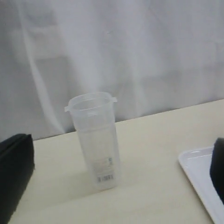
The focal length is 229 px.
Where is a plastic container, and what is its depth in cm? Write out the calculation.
Position in the image: (95, 140)
Edges: (90, 93), (95, 186)
Apparent size = √((95 − 90)² + (186 − 93)²) = 93 px
Real size ≈ 17.2 cm
Depth = focal length × real size ÷ apparent size = 229 × 17.2 ÷ 93 = 42.4 cm
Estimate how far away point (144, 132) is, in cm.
60.6
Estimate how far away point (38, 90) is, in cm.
59.5
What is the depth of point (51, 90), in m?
0.607
